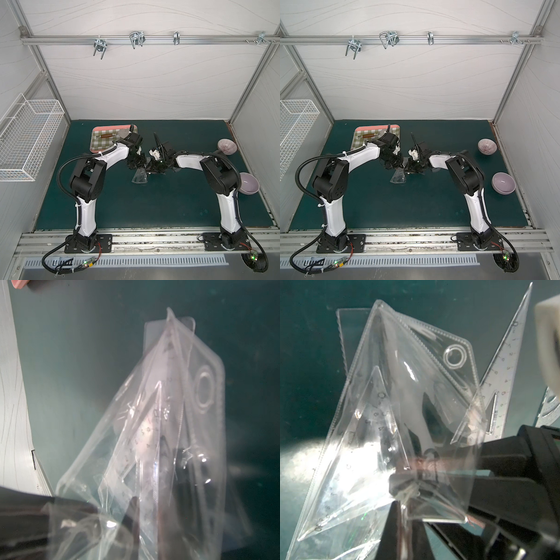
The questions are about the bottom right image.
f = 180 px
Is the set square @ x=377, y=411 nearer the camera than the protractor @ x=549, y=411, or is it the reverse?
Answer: Going with the set square.
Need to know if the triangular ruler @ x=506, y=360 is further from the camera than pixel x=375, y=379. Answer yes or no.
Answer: yes
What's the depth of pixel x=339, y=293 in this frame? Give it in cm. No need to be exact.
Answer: 8 cm, roughly.
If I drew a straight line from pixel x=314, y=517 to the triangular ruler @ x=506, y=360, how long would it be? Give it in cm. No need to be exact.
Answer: Straight line: 17 cm.
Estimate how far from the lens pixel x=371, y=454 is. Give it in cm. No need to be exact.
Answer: Looks like 11 cm.
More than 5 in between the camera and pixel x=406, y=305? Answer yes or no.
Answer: no
